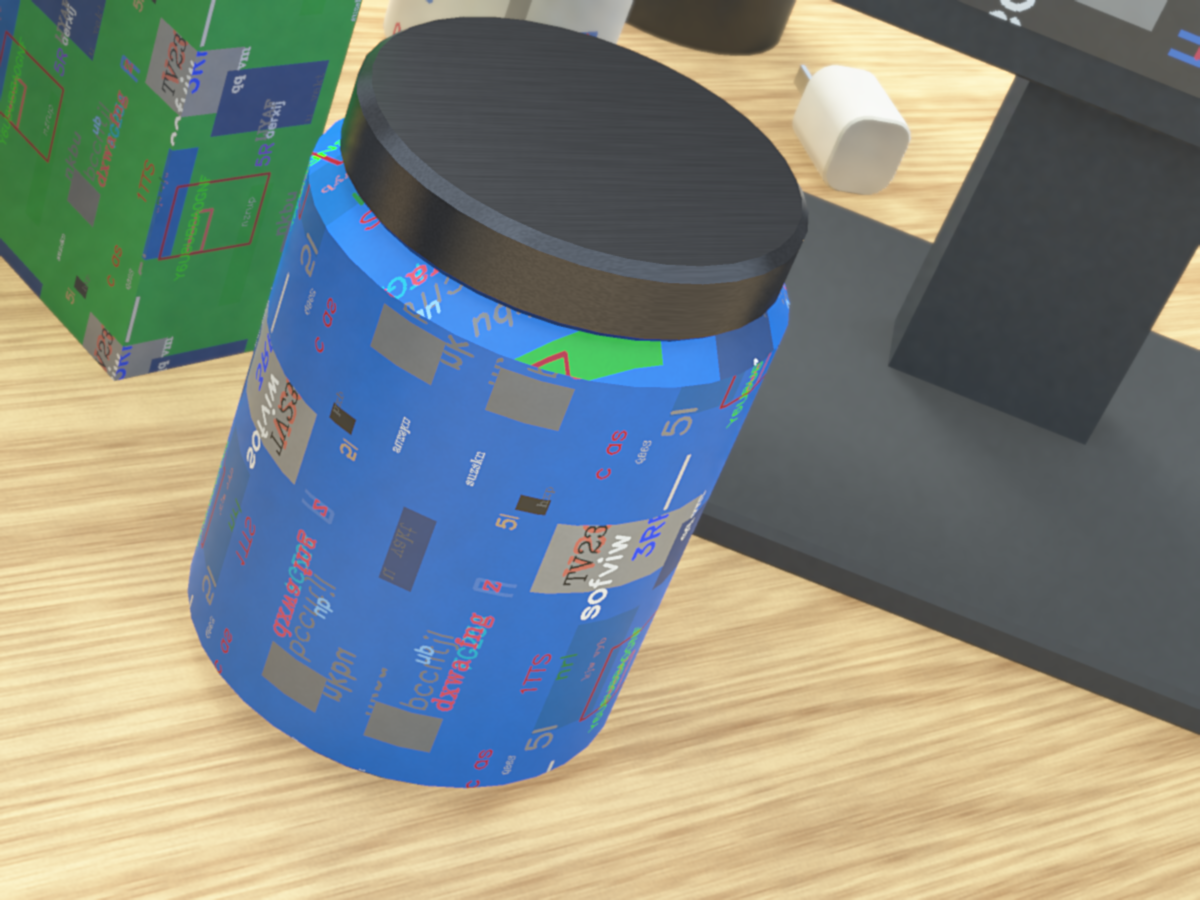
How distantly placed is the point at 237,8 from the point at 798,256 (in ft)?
0.705

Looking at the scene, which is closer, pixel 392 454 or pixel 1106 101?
pixel 392 454

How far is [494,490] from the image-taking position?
36.4cm

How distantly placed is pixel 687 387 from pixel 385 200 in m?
0.057

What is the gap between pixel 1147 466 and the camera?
0.575m

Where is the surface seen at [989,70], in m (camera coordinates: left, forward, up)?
(-0.137, 0.781, 0.133)

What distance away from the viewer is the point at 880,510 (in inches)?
20.37

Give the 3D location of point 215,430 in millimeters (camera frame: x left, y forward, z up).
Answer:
(82, 476, 4)

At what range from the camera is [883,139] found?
0.656 metres

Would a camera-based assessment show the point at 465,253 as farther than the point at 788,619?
No

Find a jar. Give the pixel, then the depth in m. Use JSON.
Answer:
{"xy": [489, 398], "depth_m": 0.354}

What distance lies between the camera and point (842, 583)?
500mm

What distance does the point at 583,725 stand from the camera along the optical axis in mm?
415

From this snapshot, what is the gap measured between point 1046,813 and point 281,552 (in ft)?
0.585

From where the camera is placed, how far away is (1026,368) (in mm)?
565

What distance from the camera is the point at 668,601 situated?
480 mm

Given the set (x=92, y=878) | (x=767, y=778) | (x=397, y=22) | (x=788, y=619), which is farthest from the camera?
(x=397, y=22)

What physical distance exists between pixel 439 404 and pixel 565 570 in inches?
1.57
